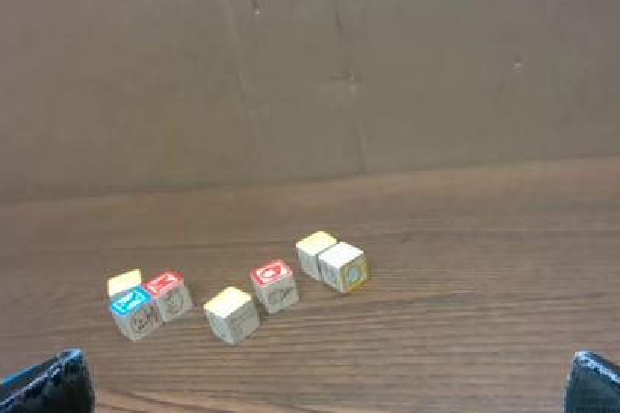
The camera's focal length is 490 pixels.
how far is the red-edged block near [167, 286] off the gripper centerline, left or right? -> left 0.145 metres
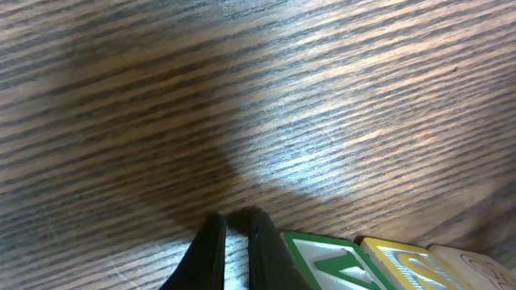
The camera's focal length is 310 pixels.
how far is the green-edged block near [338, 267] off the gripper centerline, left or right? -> right 0.031 metres
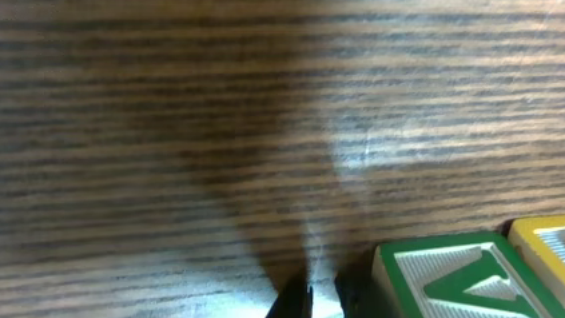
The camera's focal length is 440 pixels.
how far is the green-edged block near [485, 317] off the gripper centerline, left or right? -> right 0.031 metres
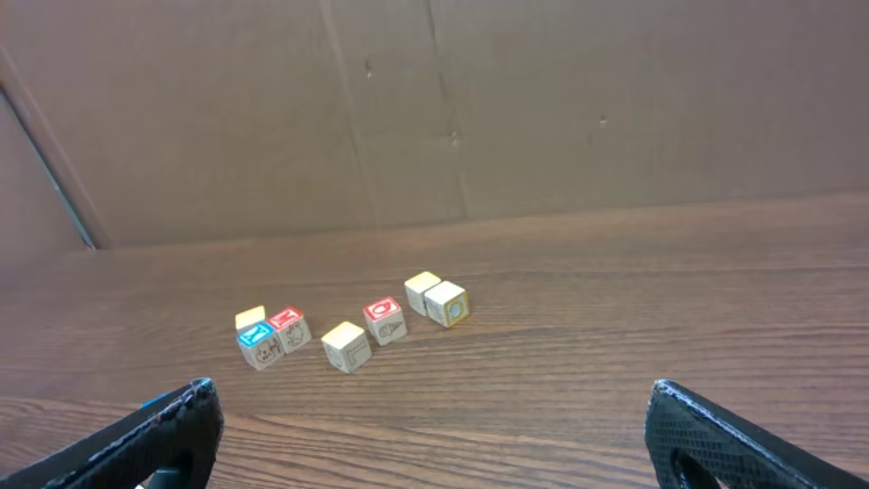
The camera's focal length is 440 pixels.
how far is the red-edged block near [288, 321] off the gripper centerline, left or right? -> left 0.145 metres
